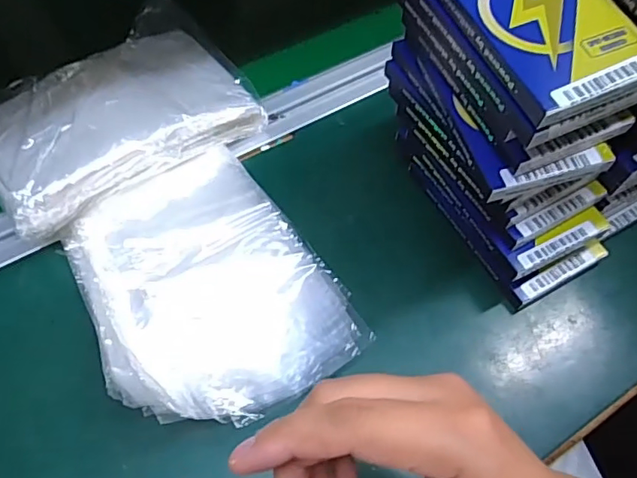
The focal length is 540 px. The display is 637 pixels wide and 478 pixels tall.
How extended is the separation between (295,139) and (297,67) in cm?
7.8

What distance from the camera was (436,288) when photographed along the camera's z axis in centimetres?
36.8

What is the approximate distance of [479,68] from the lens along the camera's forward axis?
0.286 m

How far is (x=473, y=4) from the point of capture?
0.283m

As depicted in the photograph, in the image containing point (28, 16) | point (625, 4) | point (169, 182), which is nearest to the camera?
point (625, 4)

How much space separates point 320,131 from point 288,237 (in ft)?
0.373

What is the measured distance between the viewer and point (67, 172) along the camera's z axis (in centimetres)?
35.5

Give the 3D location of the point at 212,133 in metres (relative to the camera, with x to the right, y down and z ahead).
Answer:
(-0.076, -0.075, 0.401)

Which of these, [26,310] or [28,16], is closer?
[26,310]

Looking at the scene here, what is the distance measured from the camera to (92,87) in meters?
0.399

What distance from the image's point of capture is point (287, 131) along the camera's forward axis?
0.437m

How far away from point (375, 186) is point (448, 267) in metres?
0.084

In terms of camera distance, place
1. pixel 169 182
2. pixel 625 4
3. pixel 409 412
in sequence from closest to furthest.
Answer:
pixel 409 412
pixel 625 4
pixel 169 182

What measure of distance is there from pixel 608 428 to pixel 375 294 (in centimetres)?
53.5

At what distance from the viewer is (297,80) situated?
1.528 ft

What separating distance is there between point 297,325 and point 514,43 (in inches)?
7.80

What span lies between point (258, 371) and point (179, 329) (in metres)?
0.055

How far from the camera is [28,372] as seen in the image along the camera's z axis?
33.8cm

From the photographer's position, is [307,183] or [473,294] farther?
[307,183]

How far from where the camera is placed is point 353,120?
438mm

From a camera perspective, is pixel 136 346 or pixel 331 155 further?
pixel 331 155

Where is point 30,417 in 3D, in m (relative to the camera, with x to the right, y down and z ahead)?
(-0.172, 0.107, 0.325)

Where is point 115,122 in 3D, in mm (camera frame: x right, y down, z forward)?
(-136, -77, 377)
